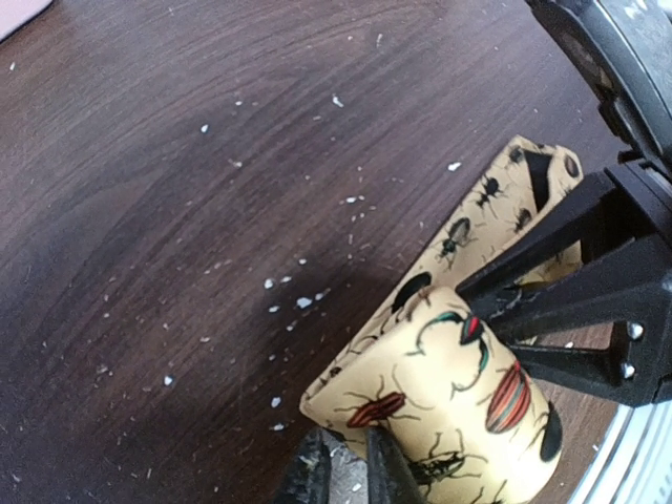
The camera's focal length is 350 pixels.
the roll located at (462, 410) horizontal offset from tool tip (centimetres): right by 2.6
